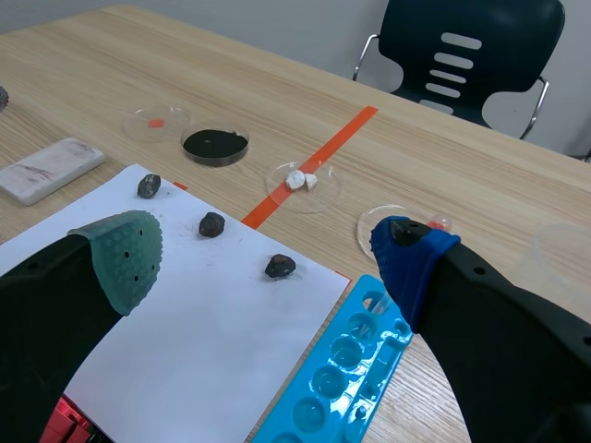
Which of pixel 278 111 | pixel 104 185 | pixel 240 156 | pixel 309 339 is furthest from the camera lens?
pixel 278 111

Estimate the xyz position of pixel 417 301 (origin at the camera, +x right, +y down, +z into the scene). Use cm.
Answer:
(3.3, 2.3, 10.3)

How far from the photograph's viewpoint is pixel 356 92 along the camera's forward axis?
0.619m

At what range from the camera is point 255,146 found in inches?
19.41

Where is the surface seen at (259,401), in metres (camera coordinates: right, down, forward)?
(-0.032, 0.139, 0.272)

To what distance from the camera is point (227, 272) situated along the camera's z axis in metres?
0.349

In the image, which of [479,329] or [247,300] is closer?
[479,329]

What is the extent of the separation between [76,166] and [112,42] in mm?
399

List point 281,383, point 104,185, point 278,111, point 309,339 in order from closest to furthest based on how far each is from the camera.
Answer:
point 281,383, point 309,339, point 104,185, point 278,111

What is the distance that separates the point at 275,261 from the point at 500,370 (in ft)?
0.903

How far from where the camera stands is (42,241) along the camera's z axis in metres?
0.355

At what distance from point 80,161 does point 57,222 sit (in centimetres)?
8.7

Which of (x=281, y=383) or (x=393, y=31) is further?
(x=393, y=31)

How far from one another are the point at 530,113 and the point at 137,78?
1258 mm

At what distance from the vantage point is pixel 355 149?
0.506m

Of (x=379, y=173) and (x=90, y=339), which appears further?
(x=379, y=173)

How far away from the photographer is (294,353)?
30.0cm

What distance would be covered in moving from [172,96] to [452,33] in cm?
86.2

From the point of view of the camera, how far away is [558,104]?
122.1 centimetres

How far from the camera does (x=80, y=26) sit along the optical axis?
0.722m

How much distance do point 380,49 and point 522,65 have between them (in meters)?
0.400

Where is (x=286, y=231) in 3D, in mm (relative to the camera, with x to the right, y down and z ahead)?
(-16, 13, 392)

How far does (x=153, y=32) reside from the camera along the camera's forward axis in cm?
72.8
